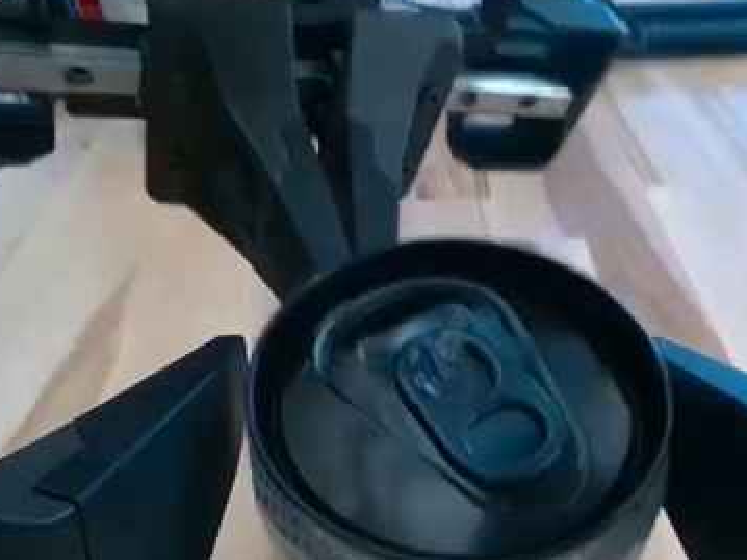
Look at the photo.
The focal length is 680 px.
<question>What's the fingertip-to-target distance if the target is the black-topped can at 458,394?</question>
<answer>0.018 m</answer>
